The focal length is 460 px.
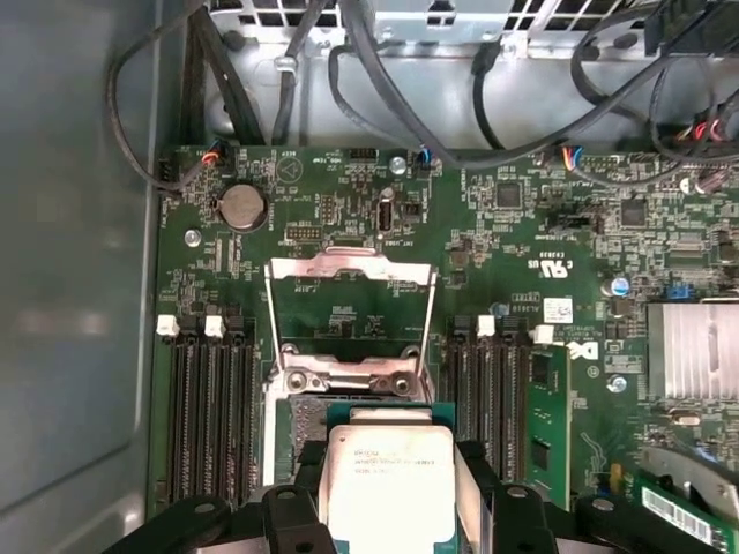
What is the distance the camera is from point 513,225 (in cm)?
21.1

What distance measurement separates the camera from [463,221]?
211 millimetres

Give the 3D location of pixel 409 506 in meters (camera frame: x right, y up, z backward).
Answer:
(0.014, -0.075, -0.154)

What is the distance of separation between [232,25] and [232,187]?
0.09 meters

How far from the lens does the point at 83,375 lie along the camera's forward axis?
16.3 centimetres

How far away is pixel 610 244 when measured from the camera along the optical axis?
0.21 m

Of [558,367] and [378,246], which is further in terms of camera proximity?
[378,246]

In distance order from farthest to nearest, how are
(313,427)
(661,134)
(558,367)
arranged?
(661,134) > (313,427) > (558,367)

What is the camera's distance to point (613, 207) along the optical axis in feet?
0.69

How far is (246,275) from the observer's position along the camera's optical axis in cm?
21.0

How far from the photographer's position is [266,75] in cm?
23.4

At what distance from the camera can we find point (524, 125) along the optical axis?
22.7 cm

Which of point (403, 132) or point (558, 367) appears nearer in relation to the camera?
point (558, 367)

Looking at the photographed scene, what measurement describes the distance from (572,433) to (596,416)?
0.01m

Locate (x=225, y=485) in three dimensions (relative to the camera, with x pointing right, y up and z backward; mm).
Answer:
(-63, -90, -202)

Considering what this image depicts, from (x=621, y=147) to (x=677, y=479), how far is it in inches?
6.00

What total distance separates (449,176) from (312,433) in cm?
13.1
